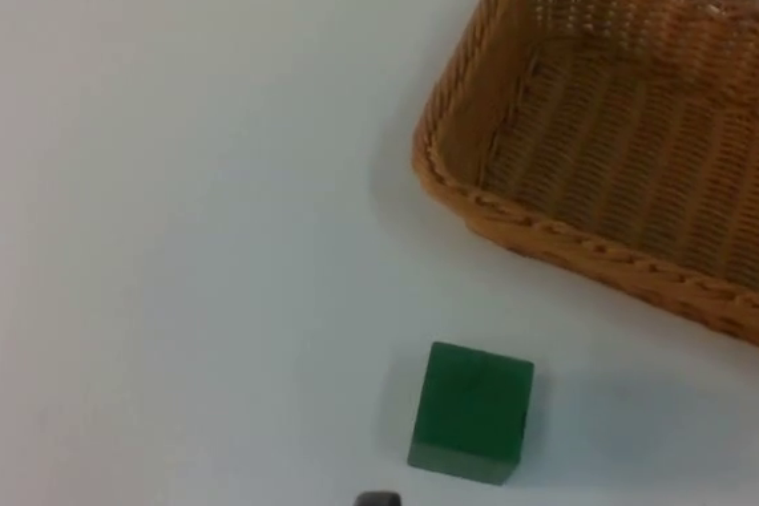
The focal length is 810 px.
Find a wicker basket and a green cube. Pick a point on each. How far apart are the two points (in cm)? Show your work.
Wicker basket: at (637, 138), depth ≈ 47.4 cm
Green cube: at (475, 401), depth ≈ 36.1 cm
Difference in the image plane ≈ 17.4 cm
Depth difference = 47.4 - 36.1 = 11.3 cm
Total distance = √(difference in the image plane² + depth difference²) = √(17.4² + 11.3²) = 20.7 cm
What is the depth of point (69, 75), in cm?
47.6
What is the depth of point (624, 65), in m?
0.492
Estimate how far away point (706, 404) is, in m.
0.421
